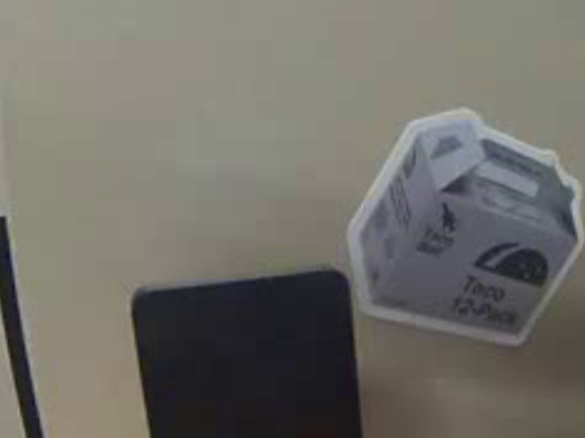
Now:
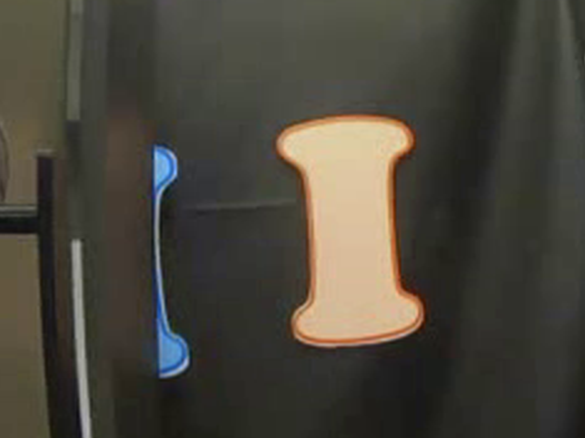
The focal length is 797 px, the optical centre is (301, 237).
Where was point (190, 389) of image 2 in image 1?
out of view
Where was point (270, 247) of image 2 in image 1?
out of view
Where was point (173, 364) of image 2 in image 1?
out of view
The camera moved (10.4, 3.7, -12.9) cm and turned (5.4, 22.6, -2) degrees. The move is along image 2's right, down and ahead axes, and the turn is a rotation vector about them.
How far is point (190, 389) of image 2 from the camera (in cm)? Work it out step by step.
In image 1: out of view, so can't triangulate
Estimated depth ≈ 95.3 cm
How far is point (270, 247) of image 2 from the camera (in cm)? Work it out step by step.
In image 1: out of view, so can't triangulate
Estimated depth ≈ 97.5 cm
